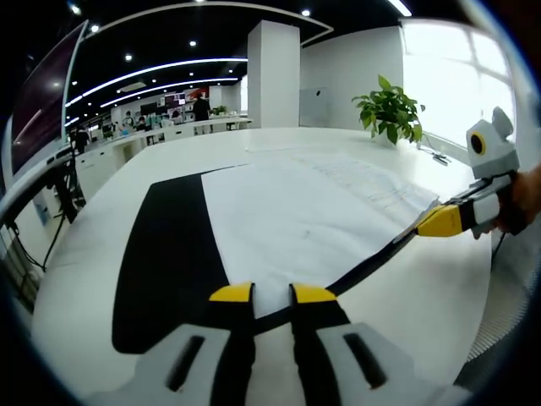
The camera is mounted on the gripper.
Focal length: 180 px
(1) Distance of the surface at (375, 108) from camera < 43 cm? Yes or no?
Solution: no
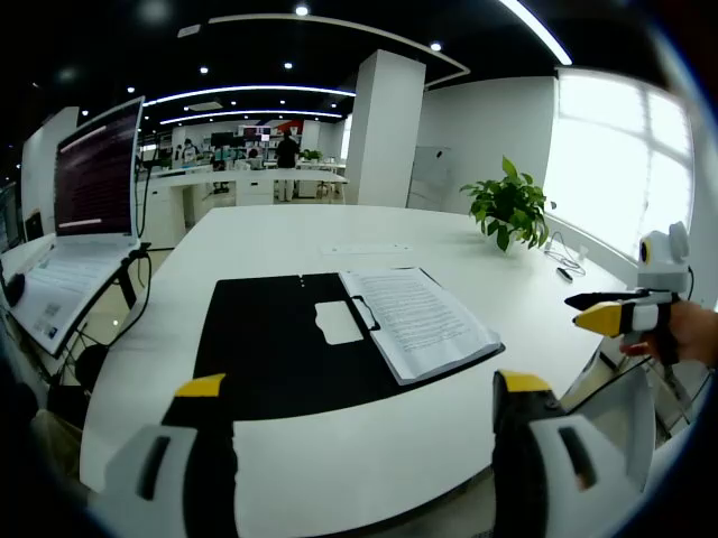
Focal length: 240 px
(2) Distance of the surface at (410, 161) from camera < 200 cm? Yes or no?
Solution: no
